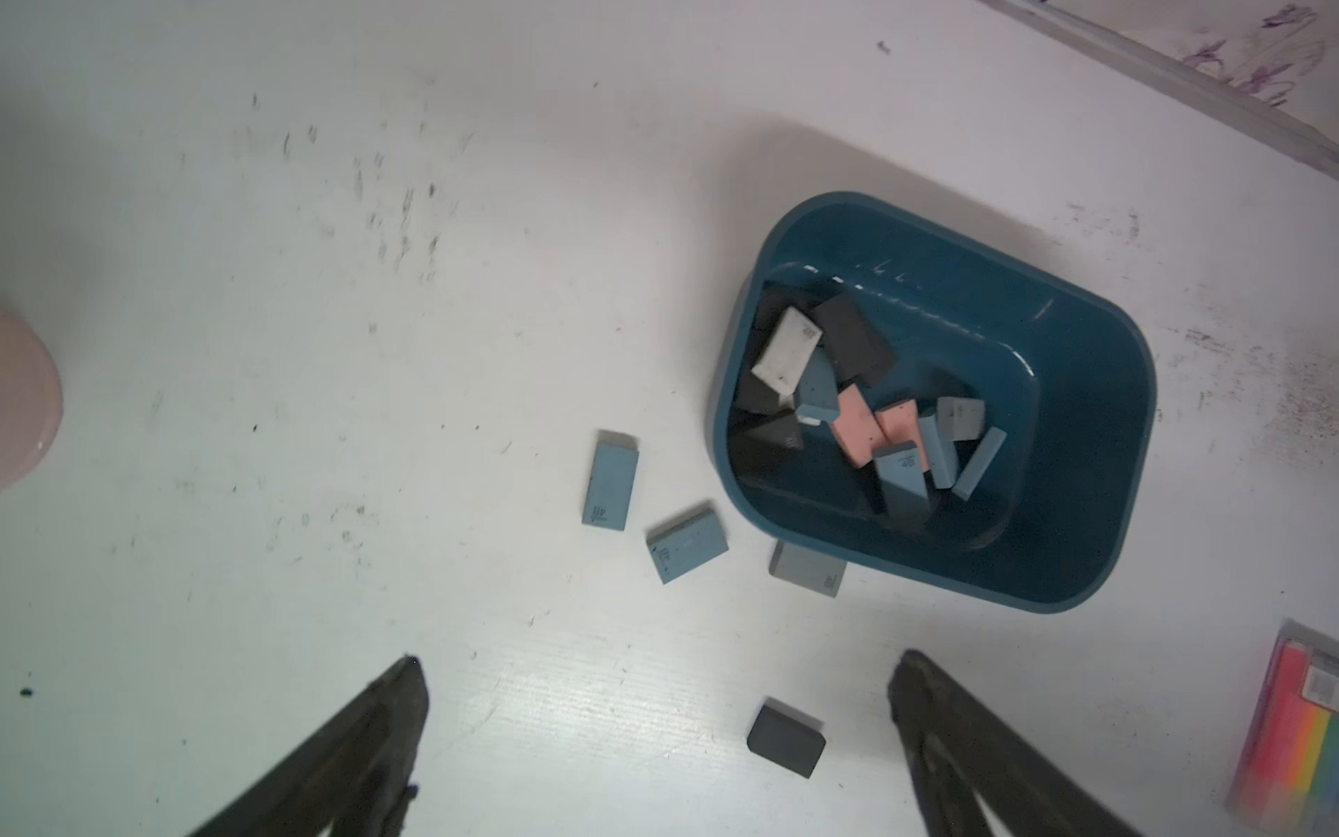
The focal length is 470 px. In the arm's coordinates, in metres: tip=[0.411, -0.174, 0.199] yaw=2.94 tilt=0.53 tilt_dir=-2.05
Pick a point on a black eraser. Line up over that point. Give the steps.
Black eraser: at (788, 742)
Spot straight below the gripper: (613, 520)
Offset right in the picture: about 0.107 m
Offset up in the picture: about -0.134 m
Picture right, in the arm's axes = (cos(yaw), sin(yaw)) = (cos(2.94), sin(2.94)) = (-0.980, 0.200)
Picture up, in the arm's axes = (-sin(yaw), cos(yaw)) = (-0.200, -0.980)
Move = offset right * picture right + offset up * picture up = 0.107 * (-0.980, 0.200) + (-0.134) * (-0.200, -0.980) = (-0.078, 0.153) m
New position = tip + move = (0.411, -0.174) + (-0.078, 0.153) = (0.333, -0.021) m
Distance to move = sqrt((-0.078)^2 + 0.153^2) = 0.172 m
Lined up before moving (within 0.02 m)? 0.172 >= 0.02, so no
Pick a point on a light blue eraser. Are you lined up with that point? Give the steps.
Light blue eraser: at (992, 440)
Spot straight below the gripper: (613, 520)
Offset right in the picture: about 0.236 m
Offset up in the picture: about 0.040 m
Picture right, in the arm's axes = (cos(yaw), sin(yaw)) = (cos(2.94), sin(2.94)) = (-0.980, 0.200)
Picture up, in the arm's axes = (-sin(yaw), cos(yaw)) = (-0.200, -0.980)
Move = offset right * picture right + offset up * picture up = 0.236 * (-0.980, 0.200) + 0.040 * (-0.200, -0.980) = (-0.239, 0.008) m
New position = tip + move = (0.411, -0.174) + (-0.239, 0.008) = (0.172, -0.166) m
Distance to move = sqrt((-0.239)^2 + 0.008^2) = 0.239 m
Lined up (within 0.02 m)? 0.239 >= 0.02, so no
